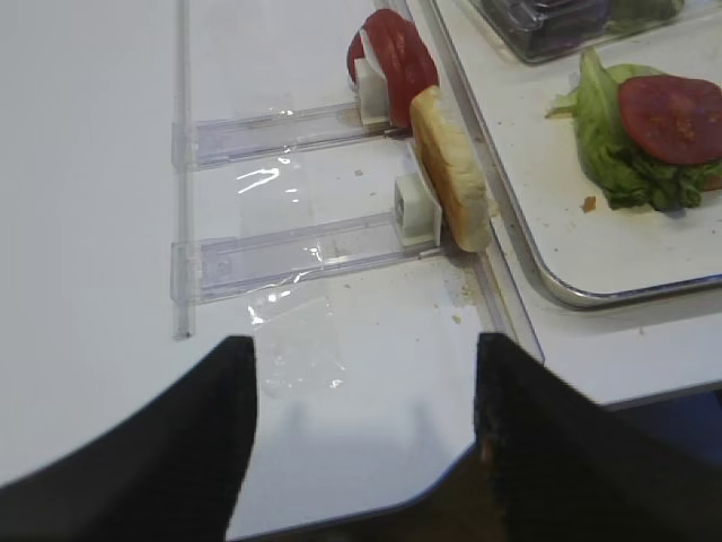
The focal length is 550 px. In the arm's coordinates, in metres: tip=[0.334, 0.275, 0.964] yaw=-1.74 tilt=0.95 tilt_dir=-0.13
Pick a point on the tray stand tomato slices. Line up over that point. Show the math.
Tray stand tomato slices: pixel (395, 51)
Where the gripper would land: (380, 496)
Offset right in the picture ≈ 0.016 m
Offset up in the picture ≈ 0.239 m
Picture right, in the arm's axes = (cos(yaw), sin(yaw)) = (cos(-1.74), sin(-1.74)) = (-0.168, -0.986)
Picture up, in the arm's axes = (-sin(yaw), cos(yaw)) = (0.986, -0.168)
Move = offset right × picture right + offset up × picture up = 0.016 × (-0.168, -0.986) + 0.239 × (0.986, -0.168) = (0.233, -0.056) m
Goal = tip + move = (0.334, 0.275) + (0.233, -0.056) = (0.567, 0.219) m
Length of the move = √(0.233² + (-0.056)²) = 0.240 m
Lined up to begin with (within 0.02 m)? 0.240 ≥ 0.02, so no
